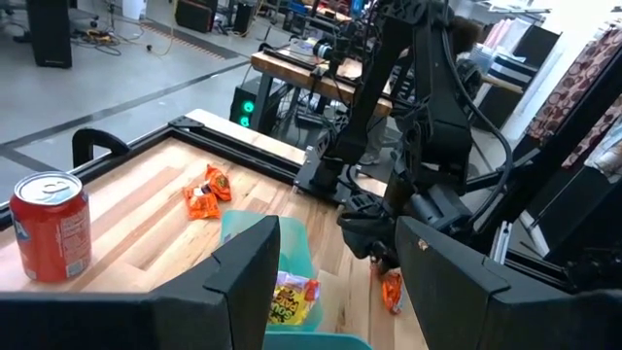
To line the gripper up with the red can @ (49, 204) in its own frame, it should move 28 centimeters left and 8 centimeters down.
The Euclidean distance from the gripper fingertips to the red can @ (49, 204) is 34 centimeters.
